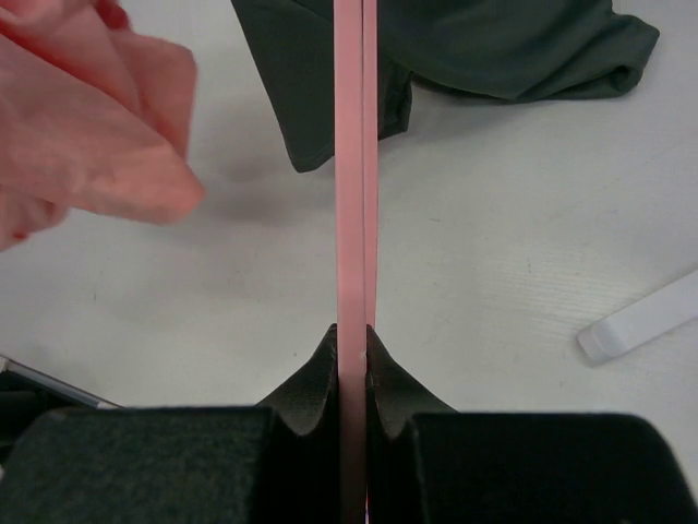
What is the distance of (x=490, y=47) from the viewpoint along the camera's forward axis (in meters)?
0.391

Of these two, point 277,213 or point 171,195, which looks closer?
point 171,195

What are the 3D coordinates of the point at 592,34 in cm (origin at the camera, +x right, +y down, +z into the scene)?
(21.0, -20.9, 37.8)

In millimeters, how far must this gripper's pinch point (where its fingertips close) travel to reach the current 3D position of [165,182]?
214

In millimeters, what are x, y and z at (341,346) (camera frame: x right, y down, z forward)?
(-4, 19, 103)

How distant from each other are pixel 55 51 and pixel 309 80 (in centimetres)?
16.6

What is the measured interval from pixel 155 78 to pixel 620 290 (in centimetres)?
38.8

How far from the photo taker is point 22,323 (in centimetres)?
61.3

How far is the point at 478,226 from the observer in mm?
399

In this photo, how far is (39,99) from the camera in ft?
0.815

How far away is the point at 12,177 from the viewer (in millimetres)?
262

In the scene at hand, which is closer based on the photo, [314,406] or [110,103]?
[314,406]

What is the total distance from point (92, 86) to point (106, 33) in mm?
33

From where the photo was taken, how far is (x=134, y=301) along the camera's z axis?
540 millimetres

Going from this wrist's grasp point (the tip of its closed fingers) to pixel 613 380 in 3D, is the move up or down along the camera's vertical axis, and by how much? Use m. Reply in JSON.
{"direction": "down", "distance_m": 0.070}

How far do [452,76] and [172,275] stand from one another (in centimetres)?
38.8

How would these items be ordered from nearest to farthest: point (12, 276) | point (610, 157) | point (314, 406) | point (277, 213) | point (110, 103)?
point (314, 406)
point (110, 103)
point (610, 157)
point (277, 213)
point (12, 276)

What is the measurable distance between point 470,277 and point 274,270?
8.30 inches

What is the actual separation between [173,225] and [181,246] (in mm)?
33

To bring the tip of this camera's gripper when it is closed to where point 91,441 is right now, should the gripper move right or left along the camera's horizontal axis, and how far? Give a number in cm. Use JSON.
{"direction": "left", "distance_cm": 1.9}

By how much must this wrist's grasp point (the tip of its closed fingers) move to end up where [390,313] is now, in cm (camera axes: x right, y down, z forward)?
(3.3, 2.5, 26.3)

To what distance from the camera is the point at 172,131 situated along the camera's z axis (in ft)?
1.039

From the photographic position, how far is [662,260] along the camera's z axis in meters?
0.339

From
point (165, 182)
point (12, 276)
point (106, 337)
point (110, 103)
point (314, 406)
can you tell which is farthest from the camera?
point (12, 276)

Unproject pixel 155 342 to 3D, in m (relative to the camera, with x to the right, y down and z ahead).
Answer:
(-0.243, 0.088, 0.512)

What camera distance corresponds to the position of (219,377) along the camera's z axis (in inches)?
18.43

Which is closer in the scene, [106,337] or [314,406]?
[314,406]
